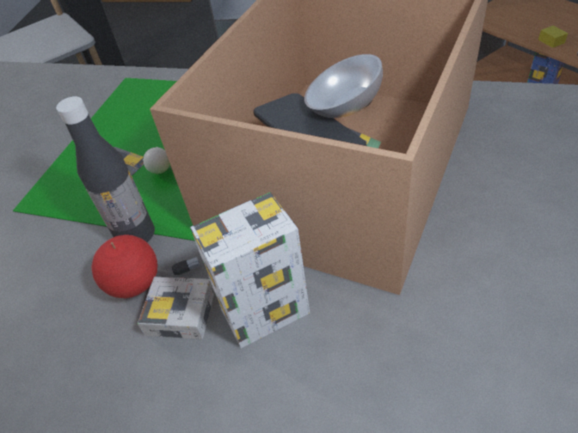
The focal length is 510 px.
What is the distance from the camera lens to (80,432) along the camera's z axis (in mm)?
555

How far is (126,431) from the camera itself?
551 mm

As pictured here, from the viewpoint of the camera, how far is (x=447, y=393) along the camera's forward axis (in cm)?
54.3

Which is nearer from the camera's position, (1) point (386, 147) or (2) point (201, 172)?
(2) point (201, 172)

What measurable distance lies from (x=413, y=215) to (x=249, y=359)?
9.93 inches

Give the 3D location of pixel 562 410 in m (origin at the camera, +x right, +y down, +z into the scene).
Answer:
(0.276, 0.196, 0.521)

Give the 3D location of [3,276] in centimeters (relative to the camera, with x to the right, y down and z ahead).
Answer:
(-41.3, 8.6, 72.2)

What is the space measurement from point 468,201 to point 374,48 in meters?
0.31

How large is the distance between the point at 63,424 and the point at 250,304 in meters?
0.25

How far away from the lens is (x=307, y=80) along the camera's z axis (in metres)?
0.95

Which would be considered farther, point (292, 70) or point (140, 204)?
point (292, 70)

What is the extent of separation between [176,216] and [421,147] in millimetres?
405

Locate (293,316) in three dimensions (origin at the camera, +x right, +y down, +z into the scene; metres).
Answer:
(0.006, 0.121, 0.614)

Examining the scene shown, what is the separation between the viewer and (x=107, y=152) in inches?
24.57

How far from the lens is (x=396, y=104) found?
0.89m

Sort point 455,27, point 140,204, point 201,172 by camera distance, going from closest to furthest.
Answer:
point 201,172
point 140,204
point 455,27

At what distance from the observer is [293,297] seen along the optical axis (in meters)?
0.59

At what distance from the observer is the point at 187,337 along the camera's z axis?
2.029 ft

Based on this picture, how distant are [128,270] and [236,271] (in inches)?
7.32

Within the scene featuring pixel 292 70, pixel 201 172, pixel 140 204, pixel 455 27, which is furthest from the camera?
pixel 292 70

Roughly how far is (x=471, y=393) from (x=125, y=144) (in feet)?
2.23

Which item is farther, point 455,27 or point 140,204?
point 455,27

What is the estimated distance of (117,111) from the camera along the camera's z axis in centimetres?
97.3
